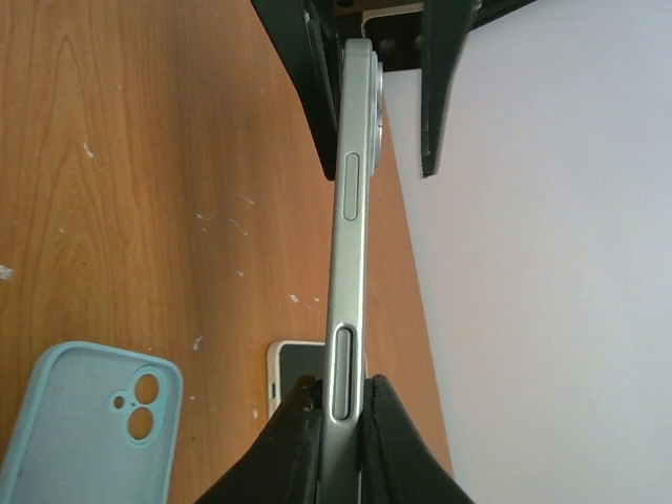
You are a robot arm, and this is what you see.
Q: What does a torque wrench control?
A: How tightly a bolt is turned
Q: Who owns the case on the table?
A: The photo can't tell me who owns the case.
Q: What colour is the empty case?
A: Light blue
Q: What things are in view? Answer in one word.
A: Phones
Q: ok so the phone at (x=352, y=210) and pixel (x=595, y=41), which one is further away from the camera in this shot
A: Pixel (x=595, y=41).
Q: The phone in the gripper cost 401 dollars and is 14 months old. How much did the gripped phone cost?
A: 401 dollars
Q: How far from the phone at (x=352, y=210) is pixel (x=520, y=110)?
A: Roughly 68.6 centimeters.
